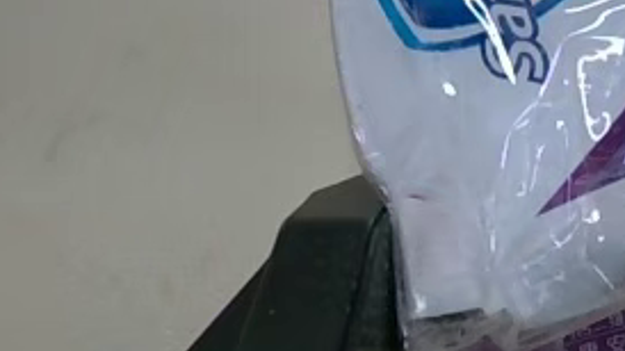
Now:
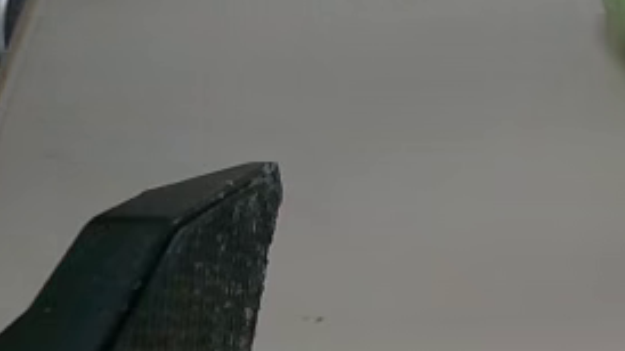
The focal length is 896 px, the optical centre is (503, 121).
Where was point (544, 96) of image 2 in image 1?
hidden
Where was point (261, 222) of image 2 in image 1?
on the gripper
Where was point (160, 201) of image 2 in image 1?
on the gripper
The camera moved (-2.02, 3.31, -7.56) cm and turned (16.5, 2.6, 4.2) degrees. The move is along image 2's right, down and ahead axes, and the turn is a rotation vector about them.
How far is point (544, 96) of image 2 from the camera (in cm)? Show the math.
Same point in image 1: hidden, so can't triangulate
Estimated depth ~ 20.0 cm
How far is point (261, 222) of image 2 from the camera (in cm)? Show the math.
Same point in image 1: it moves with the camera, so can't triangulate
Estimated depth ~ 9.8 cm
